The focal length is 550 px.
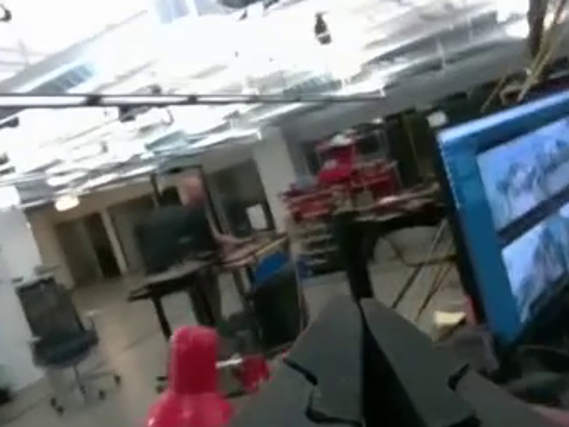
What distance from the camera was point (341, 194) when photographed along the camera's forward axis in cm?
518.3

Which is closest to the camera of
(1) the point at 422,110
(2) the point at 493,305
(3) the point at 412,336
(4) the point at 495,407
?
(4) the point at 495,407

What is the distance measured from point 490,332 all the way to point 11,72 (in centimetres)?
446.6

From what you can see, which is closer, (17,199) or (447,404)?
(447,404)

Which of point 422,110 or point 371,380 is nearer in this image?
point 371,380

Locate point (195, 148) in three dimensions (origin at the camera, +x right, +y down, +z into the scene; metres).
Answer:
(-0.828, -0.611, 5.238)

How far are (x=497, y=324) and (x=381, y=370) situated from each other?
2.882ft

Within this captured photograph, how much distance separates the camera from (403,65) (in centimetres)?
487.5

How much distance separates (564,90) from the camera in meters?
1.19

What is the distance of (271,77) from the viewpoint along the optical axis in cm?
500.7

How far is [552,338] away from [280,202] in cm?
427.3

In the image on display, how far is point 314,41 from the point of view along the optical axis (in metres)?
4.94

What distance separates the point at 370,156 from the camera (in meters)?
5.13

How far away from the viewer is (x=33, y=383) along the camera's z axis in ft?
17.36

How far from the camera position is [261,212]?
17.279 ft

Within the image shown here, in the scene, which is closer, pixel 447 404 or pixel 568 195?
pixel 447 404

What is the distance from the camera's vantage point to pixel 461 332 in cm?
131.8

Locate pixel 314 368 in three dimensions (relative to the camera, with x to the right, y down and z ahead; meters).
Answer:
(0.004, 0.021, 0.074)

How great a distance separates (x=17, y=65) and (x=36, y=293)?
206.8 cm

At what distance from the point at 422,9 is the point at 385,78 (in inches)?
26.64

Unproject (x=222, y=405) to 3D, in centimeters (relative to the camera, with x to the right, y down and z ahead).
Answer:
(-6.7, 21.1, 60.1)

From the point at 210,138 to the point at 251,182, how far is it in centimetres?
55.9

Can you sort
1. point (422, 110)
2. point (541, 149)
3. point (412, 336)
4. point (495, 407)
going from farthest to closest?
point (422, 110)
point (541, 149)
point (412, 336)
point (495, 407)
